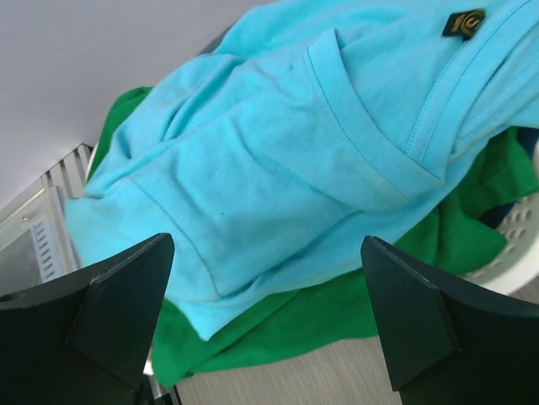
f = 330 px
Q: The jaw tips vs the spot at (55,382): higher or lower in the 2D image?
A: Higher.
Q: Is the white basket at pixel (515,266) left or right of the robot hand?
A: Right.
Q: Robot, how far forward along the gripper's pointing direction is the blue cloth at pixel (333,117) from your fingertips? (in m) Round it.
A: 0.07 m.
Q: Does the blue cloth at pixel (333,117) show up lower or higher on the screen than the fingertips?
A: Higher.
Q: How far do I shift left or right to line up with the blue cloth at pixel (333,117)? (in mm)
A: Right: 36 mm.
